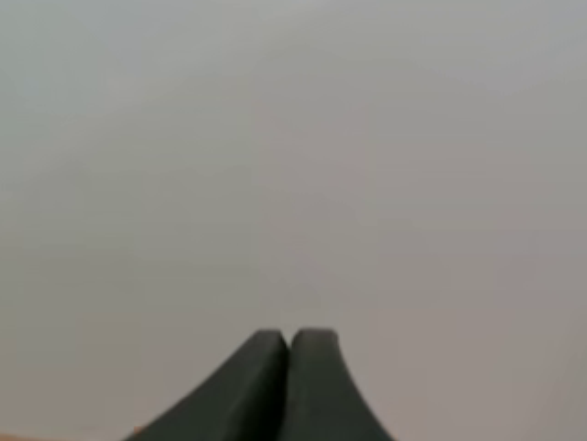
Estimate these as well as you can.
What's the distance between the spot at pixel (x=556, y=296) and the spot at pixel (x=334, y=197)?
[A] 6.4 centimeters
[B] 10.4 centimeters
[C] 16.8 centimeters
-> C
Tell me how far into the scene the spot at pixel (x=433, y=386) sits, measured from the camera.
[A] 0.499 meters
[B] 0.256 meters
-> A
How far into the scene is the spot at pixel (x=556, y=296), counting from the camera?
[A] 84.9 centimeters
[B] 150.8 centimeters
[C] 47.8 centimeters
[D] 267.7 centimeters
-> C
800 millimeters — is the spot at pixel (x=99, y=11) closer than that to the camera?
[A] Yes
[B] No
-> A
